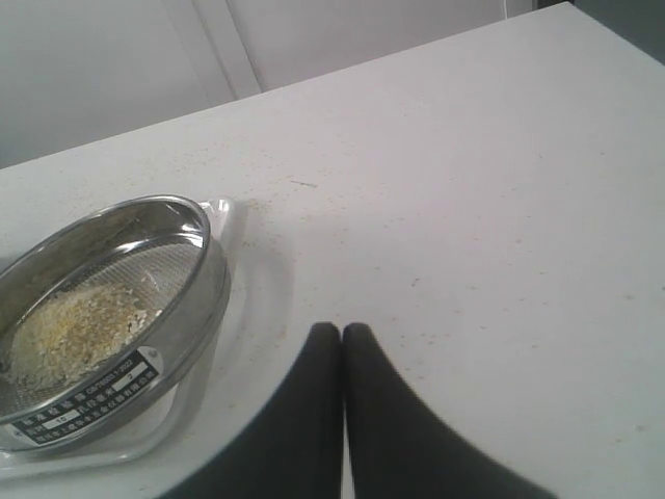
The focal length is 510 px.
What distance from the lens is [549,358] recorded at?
27.5 cm

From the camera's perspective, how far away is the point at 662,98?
1.456ft

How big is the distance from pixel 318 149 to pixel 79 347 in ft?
0.923

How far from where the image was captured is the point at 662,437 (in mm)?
231

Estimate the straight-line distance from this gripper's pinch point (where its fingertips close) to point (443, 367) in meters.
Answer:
0.183

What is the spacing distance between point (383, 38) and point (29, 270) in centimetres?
55.3

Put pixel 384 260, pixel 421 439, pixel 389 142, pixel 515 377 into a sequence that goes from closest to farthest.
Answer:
1. pixel 421 439
2. pixel 515 377
3. pixel 384 260
4. pixel 389 142

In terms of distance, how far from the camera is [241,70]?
29.89 inches

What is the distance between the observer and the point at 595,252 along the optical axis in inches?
12.83

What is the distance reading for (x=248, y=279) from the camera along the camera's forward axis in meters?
0.386

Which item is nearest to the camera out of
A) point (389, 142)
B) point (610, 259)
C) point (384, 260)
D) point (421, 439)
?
point (421, 439)

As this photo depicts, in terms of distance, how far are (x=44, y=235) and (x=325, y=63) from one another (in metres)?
0.448

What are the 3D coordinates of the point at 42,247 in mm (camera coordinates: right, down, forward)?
(-220, 15, 393)

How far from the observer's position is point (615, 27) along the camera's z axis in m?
0.554

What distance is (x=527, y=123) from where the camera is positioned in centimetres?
46.4

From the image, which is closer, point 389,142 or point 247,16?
point 389,142

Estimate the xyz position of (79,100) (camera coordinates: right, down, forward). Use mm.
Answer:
(-379, -192, 779)

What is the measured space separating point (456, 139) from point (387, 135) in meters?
0.072

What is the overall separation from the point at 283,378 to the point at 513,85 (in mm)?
506

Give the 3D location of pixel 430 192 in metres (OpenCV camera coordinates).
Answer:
(0.081, -0.029, 0.416)

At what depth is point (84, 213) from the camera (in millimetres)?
533

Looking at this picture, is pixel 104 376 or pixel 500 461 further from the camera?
pixel 104 376

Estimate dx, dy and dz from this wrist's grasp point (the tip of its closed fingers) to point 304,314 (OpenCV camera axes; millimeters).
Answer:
(-17, 26, 223)

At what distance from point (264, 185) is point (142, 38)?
1.244 feet

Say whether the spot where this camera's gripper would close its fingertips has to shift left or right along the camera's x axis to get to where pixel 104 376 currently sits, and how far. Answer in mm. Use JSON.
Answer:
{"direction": "left", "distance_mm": 120}

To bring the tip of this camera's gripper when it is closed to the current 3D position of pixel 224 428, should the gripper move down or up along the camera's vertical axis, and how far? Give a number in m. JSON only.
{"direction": "down", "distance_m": 0.080}

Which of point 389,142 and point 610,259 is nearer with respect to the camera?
point 610,259
